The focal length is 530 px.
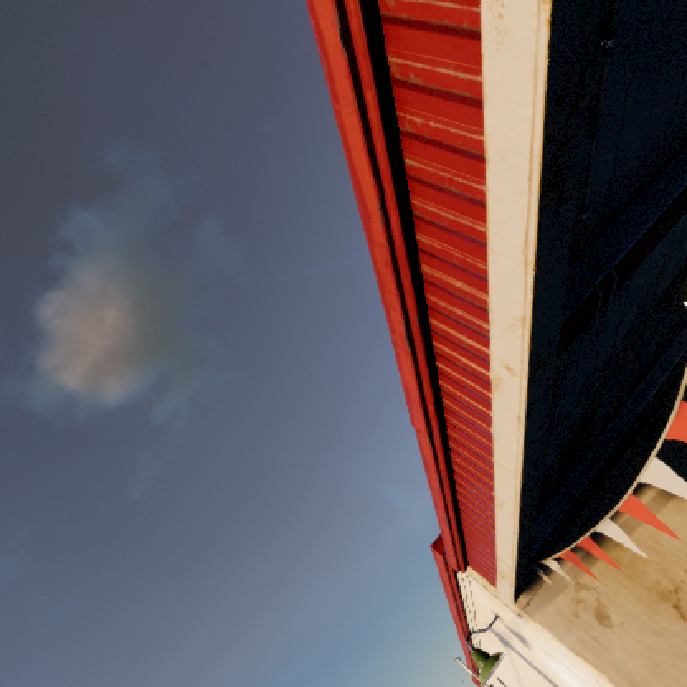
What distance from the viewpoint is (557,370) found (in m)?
3.56

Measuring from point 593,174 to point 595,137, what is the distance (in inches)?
9.8

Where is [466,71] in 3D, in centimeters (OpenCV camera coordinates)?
(37, -78, 154)

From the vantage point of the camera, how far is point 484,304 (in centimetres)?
220

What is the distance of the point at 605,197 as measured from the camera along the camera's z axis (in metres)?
2.75

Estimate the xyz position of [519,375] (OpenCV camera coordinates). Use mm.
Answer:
(809, 148, 2315)

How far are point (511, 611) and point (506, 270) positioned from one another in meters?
4.80

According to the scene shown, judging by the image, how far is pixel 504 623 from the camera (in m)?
6.12

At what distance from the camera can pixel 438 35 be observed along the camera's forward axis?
1.53 meters

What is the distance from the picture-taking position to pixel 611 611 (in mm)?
4945

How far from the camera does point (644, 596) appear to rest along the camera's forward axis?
16.2ft

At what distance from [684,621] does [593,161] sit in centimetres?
475

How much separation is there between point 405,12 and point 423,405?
6.92 ft

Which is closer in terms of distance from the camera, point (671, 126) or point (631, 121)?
point (631, 121)

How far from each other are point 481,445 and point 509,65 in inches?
90.1

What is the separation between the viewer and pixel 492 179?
169cm

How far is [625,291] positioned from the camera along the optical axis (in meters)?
3.85

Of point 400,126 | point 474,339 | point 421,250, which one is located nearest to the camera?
point 400,126

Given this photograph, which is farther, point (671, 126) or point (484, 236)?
point (671, 126)

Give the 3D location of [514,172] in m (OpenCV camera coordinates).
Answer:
(0.53, -0.52, 1.61)

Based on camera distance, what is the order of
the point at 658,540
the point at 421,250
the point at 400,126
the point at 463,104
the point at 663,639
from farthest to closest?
1. the point at 658,540
2. the point at 663,639
3. the point at 421,250
4. the point at 400,126
5. the point at 463,104

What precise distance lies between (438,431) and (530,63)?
7.83ft

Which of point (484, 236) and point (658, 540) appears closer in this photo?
point (484, 236)
